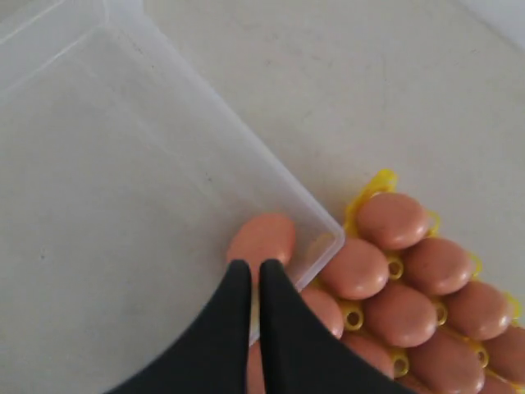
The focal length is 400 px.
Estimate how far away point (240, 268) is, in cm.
10.9
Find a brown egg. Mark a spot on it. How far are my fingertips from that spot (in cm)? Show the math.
Where the fingertips would meet: at (259, 287), depth ≈ 12.0 cm
Brown egg: at (392, 221), depth ≈ 27.6 cm
Ahead = object depth − fingertip depth = 27.6 − 12.0 = 15.6 cm
Right of the fingertips ≈ 9.0 cm
Down from the fingertips ≈ -0.4 cm
Distance = √(ahead² + right² + down²) = √(15.6² + 9.0² + (-0.4)²) = 18.0 cm
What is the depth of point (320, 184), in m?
0.337
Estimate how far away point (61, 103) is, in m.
0.296
